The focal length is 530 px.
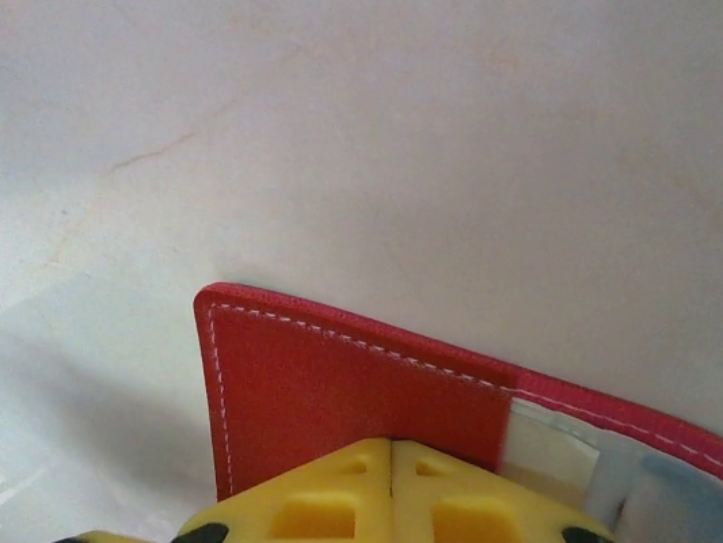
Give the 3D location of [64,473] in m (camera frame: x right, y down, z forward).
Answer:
(-0.106, 0.072, 0.194)

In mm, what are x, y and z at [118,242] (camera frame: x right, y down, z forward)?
(-52, -6, 116)

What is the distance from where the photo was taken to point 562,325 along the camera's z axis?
0.070 metres

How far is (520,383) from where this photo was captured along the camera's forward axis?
0.076 metres

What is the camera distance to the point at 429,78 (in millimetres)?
66

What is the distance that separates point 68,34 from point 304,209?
55 mm

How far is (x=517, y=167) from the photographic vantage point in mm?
65

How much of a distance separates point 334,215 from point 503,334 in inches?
1.22

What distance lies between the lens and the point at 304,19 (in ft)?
0.235

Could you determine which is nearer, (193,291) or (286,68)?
(286,68)

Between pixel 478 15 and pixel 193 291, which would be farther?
pixel 193 291

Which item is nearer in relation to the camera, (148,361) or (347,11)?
(347,11)

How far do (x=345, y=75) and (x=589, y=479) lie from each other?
6.8 centimetres

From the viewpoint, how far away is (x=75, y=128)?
0.107m

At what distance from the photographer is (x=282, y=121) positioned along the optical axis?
8.0 cm

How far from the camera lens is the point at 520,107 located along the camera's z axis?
0.202ft

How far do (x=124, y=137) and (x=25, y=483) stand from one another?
0.628 feet

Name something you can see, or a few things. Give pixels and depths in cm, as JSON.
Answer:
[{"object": "table", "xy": [498, 111], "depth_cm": 6.3}]
